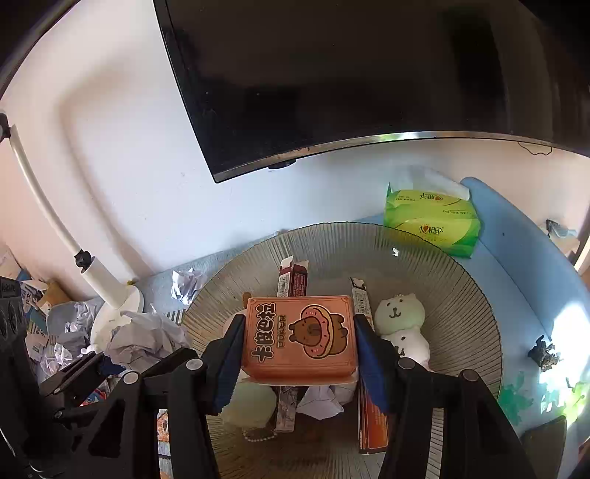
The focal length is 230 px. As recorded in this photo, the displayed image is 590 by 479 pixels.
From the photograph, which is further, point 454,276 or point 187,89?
point 454,276

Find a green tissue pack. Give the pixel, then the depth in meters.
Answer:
(431,220), 0.222 meters

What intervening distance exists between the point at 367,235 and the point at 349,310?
135 mm

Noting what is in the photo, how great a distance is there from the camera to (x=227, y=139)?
0.502ft

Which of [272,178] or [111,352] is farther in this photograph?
[272,178]

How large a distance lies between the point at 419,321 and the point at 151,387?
186 millimetres

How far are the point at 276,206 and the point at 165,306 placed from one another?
0.743 ft

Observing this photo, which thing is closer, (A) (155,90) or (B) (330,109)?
(B) (330,109)

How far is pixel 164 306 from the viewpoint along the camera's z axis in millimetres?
302

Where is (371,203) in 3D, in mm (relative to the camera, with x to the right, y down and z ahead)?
(110, -81, 313)

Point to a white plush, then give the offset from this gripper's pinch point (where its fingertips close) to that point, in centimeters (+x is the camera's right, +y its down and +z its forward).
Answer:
(411, 340), offset (8.7, 2.6, 2.0)

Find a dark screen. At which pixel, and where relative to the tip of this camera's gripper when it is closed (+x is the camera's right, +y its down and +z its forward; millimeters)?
(350,74), offset (39, -174, -5)

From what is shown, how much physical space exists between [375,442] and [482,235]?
283mm

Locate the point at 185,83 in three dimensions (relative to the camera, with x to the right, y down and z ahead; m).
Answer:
(-0.083, -0.132, 0.117)

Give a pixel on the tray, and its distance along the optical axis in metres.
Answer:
[460,287], 0.150 metres

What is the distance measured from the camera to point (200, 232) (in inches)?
12.68

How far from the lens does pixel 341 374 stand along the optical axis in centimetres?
9.2

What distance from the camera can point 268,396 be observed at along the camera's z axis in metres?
0.143

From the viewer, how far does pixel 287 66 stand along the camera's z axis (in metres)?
0.119

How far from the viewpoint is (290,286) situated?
20.0cm

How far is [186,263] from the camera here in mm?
357

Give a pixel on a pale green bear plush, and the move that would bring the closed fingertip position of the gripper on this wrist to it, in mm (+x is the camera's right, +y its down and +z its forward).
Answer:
(399, 313), offset (85, 9, 43)

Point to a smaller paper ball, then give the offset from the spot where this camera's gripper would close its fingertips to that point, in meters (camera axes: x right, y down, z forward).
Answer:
[320,399], offset (0.016, 0.061, 0.005)
